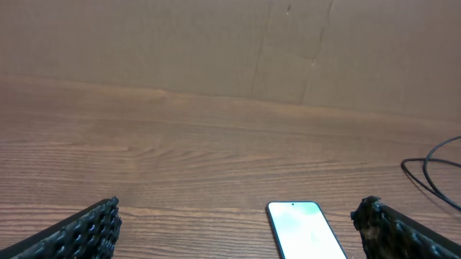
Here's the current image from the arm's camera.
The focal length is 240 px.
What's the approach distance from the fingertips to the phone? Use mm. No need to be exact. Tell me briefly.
118 mm.
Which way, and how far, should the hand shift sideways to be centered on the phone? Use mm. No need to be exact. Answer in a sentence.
It's 89 mm right.
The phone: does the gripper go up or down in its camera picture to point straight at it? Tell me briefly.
Looks like down.
